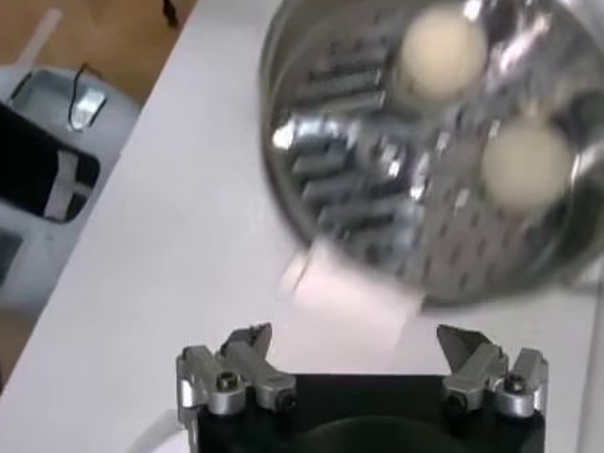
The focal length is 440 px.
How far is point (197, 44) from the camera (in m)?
0.542
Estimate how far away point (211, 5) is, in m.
0.558
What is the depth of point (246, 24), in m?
0.557
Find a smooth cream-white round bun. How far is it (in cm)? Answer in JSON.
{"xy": [526, 161], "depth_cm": 34.4}
